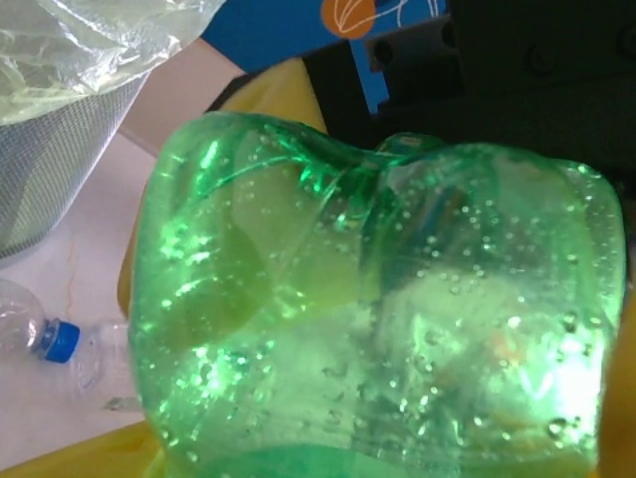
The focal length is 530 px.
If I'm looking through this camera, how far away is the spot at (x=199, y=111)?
Roughly 68.5 cm
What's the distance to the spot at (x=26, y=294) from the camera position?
Roughly 36.8 cm
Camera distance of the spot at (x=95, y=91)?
Roughly 30.6 cm
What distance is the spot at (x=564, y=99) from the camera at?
Roughly 10.1 cm
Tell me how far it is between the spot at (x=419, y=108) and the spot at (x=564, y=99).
Roughly 3.4 cm
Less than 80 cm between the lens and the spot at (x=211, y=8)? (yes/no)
Yes
